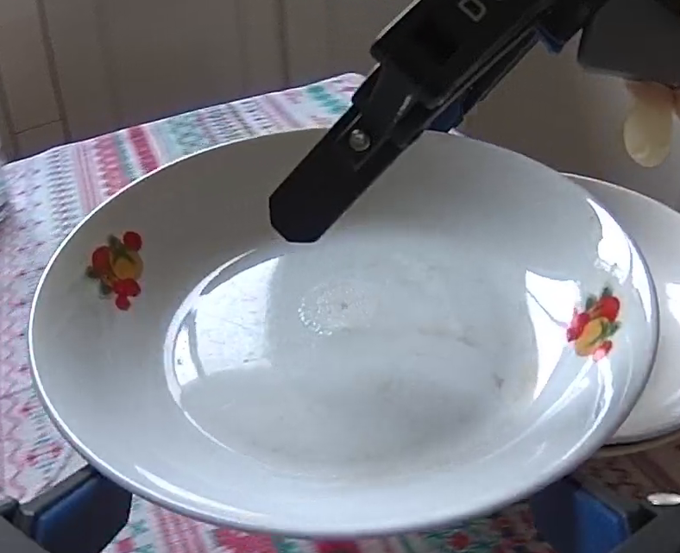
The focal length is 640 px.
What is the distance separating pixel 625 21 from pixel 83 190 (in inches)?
14.86

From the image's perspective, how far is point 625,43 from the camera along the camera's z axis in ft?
0.553

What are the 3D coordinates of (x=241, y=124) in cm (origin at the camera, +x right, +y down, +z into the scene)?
(-8.0, -12.4, 51.2)

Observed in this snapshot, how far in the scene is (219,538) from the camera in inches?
8.17

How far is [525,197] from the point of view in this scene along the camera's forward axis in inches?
8.00

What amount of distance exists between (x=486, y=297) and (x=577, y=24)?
86 millimetres

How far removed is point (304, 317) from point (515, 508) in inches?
4.03

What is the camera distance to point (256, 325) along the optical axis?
192mm

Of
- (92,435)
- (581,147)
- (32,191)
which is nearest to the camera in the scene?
(92,435)

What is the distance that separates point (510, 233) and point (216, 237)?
0.321 feet

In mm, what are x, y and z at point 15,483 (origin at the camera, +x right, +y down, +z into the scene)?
(-132, 83, 228)

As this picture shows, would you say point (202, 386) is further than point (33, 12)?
No

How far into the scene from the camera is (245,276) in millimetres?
209

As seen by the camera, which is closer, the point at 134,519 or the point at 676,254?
the point at 134,519

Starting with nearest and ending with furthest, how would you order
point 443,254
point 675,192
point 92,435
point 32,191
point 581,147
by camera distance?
point 92,435
point 443,254
point 32,191
point 675,192
point 581,147

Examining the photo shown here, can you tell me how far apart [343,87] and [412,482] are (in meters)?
0.475

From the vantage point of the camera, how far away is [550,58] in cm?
99.8

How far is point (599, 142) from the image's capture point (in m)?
0.957

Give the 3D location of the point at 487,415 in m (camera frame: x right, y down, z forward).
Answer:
(0.039, 0.036, 0.163)

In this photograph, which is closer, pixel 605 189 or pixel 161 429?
pixel 161 429

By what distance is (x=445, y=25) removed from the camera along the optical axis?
5.05 inches

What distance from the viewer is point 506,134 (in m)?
1.188

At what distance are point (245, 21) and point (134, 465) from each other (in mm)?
989
